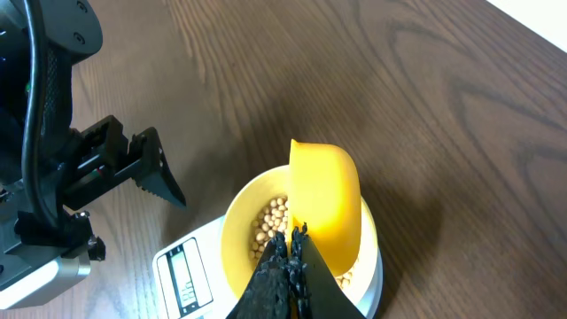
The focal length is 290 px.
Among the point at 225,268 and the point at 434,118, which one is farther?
the point at 434,118

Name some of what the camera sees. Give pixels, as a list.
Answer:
- yellow scoop (327,199)

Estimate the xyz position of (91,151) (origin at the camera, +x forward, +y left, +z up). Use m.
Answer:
(0.209, 0.138, 0.004)

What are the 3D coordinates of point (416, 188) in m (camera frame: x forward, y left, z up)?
(0.283, -0.134, -0.030)

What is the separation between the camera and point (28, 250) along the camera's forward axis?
157 millimetres

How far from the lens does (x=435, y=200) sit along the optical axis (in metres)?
0.27

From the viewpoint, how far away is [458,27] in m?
0.34

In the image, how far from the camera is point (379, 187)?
0.961ft

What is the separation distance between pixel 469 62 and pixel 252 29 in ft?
0.96

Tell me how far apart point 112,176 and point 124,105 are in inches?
10.96

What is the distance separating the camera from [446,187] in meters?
0.28

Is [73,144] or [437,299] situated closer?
[73,144]

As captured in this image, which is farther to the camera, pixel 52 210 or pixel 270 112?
pixel 270 112

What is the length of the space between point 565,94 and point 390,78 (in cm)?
16.4

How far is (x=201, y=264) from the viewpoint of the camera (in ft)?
0.95

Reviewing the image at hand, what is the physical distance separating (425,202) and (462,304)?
89 mm

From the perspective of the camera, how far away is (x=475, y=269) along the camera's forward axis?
245 millimetres

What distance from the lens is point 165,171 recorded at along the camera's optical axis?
25.8 centimetres
